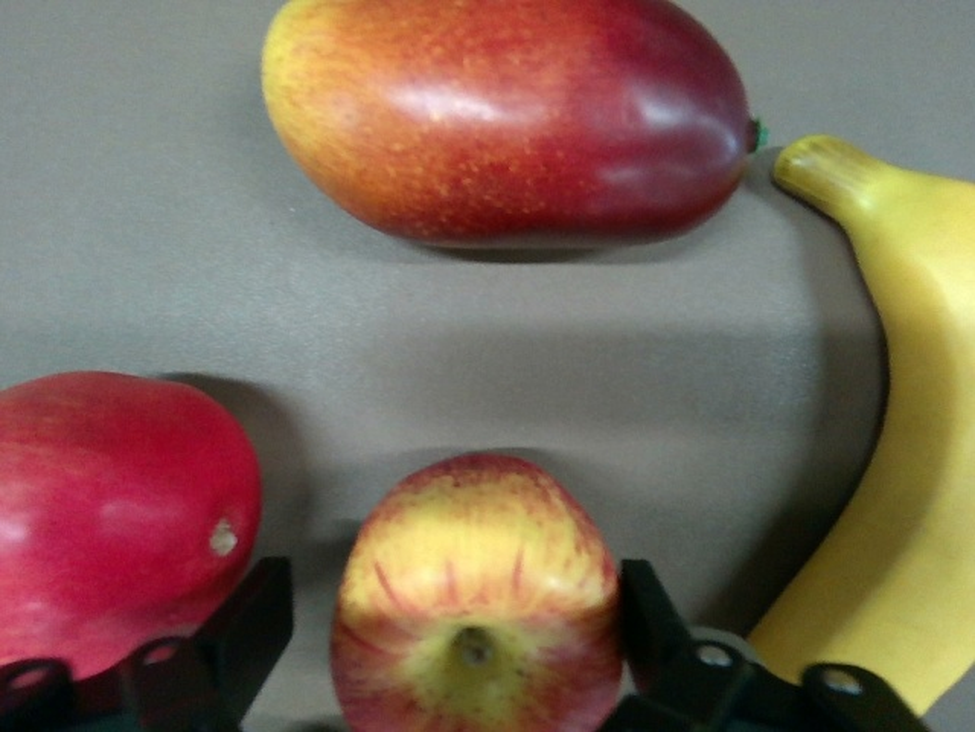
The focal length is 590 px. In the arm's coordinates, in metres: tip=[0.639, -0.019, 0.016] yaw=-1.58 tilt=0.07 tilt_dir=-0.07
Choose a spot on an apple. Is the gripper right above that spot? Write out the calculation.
Apple: pixel (474, 610)
Where the gripper would land: (455, 595)
Error right in the image ~ 0.007 m
Error up in the image ~ 0.014 m (measured in the arm's xy plane; from this camera angle, the point appears below the landing spot)
Image right, in the arm's axes = (cos(yaw), sin(yaw)) = (cos(-1.58), sin(-1.58)) = (-0.009, -1.000)
Image up, in the arm's axes = (-sin(yaw), cos(yaw)) = (1.000, -0.009)
Move = error right * image right + error up * image up = 0.007 * (-0.009, -1.000) + 0.014 * (1.000, -0.009) = (0.014, -0.007) m
Target = tip + move = (0.639, -0.019) + (0.014, -0.007) = (0.653, -0.026) m
Length of the move = sqrt(0.014**2 + (-0.007)**2) = 0.016 m
Lined up (within 0.02 m)? 0.016 < 0.02, so yes
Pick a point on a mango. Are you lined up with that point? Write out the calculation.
Mango: pixel (509, 115)
Where the gripper would land: (455, 595)
Error right in the image ~ 0.016 m
Error up in the image ~ 0.117 m
Image right, in the arm's axes = (cos(yaw), sin(yaw)) = (cos(-1.58), sin(-1.58)) = (-0.009, -1.000)
Image up, in the arm's axes = (-sin(yaw), cos(yaw)) = (1.000, -0.009)
Move = error right * image right + error up * image up = 0.016 * (-0.009, -1.000) + 0.117 * (1.000, -0.009) = (0.117, -0.017) m
Target = tip + move = (0.639, -0.019) + (0.117, -0.017) = (0.756, -0.036) m
Length of the move = sqrt(0.117**2 + (-0.017)**2) = 0.118 m
Lined up (within 0.02 m)? 0.118 >= 0.02, so no
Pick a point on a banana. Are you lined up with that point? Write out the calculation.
Banana: pixel (899, 459)
Where the gripper would land: (455, 595)
Error right in the image ~ 0.126 m
Error up in the image ~ 0.035 m
Image right, in the arm's axes = (cos(yaw), sin(yaw)) = (cos(-1.58), sin(-1.58)) = (-0.009, -1.000)
Image up, in the arm's axes = (-sin(yaw), cos(yaw)) = (1.000, -0.009)
Move = error right * image right + error up * image up = 0.126 * (-0.009, -1.000) + 0.035 * (1.000, -0.009) = (0.034, -0.126) m
Target = tip + move = (0.639, -0.019) + (0.034, -0.126) = (0.673, -0.145) m
Length of the move = sqrt(0.034**2 + (-0.126)**2) = 0.131 m
Lined up (within 0.02 m)? 0.131 >= 0.02, so no
